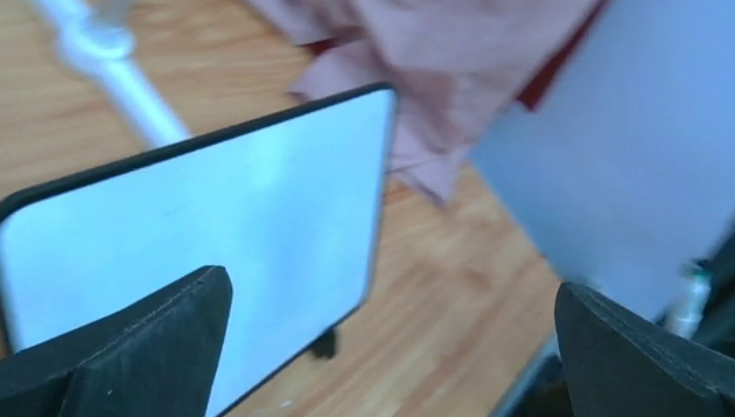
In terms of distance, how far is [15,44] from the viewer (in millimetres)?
510

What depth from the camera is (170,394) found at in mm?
110

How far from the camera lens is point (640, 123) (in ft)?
2.54

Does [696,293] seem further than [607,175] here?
No

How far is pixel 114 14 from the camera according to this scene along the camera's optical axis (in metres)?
0.51

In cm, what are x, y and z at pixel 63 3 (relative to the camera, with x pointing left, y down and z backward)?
(27.5, -18.5, -54.1)

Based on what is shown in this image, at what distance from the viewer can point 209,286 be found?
0.432 feet

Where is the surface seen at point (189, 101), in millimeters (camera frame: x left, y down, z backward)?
(177, -106, -593)

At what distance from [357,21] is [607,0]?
11.87 inches

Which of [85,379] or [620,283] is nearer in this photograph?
[85,379]

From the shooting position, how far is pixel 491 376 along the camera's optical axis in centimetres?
63.1

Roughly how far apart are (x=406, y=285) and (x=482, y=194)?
0.25 m

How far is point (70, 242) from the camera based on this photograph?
260 mm

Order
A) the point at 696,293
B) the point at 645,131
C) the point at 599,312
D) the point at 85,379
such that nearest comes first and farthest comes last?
1. the point at 85,379
2. the point at 599,312
3. the point at 696,293
4. the point at 645,131

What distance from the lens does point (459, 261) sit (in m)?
0.71

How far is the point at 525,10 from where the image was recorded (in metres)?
0.66

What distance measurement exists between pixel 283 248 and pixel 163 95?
26.9cm

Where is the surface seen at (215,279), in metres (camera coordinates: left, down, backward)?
(0.035, 0.016, -0.137)

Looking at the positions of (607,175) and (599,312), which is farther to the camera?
(607,175)

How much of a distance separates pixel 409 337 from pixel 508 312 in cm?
17.8

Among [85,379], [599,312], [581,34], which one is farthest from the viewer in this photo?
[581,34]

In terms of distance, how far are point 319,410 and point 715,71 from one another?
0.61 metres

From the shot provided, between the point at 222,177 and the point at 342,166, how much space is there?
12.6 centimetres
